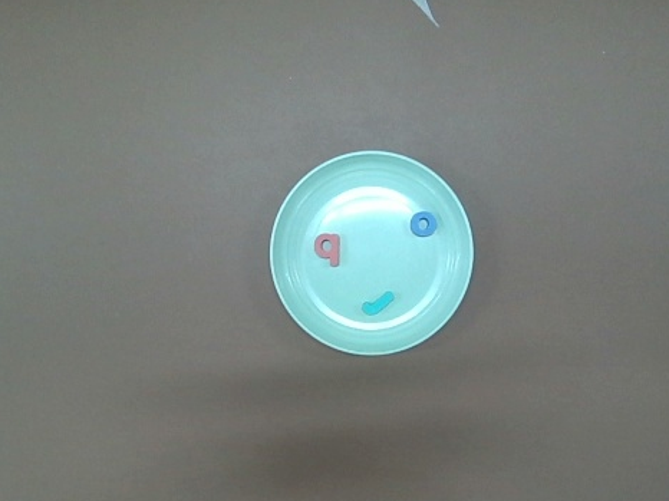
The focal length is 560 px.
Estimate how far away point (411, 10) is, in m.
0.530
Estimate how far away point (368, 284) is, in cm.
56.6
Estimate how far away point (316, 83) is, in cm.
54.1
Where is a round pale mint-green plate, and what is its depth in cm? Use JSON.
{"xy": [373, 241], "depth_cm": 56.0}
